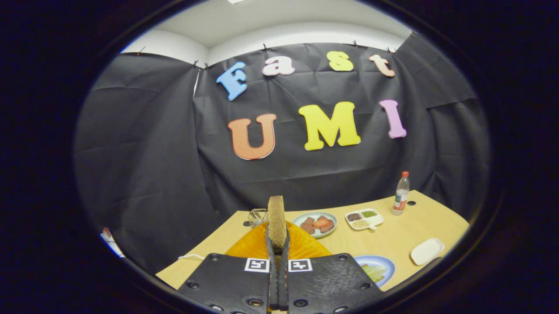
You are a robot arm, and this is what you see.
nearer of the small white tray at 364,219 and the spot at pixel 255,86: the small white tray at 364,219
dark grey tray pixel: not in this picture
pale round plate pixel: 315,224
